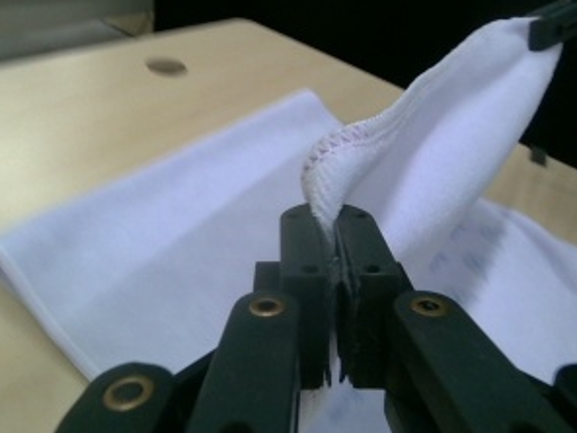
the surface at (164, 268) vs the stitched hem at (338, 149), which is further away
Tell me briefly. Probably the surface at (164, 268).
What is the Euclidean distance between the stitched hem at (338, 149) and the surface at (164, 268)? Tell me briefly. 188 millimetres
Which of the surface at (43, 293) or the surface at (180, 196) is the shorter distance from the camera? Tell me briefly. The closer one is the surface at (43, 293).
